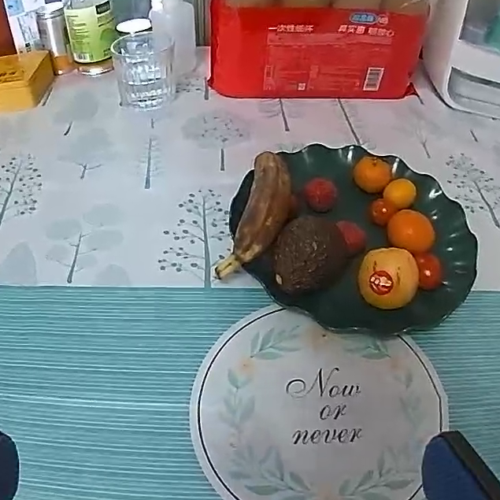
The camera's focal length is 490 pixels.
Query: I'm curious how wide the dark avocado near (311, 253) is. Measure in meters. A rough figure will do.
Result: Approximately 0.06 m.
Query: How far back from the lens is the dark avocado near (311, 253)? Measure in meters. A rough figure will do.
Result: Approximately 0.38 m.
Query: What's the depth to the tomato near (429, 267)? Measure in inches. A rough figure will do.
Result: Approximately 16 in.
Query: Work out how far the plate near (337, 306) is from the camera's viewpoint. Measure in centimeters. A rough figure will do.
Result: Approximately 40 cm.
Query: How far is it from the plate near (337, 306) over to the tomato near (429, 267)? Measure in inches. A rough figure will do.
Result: Approximately 4 in.
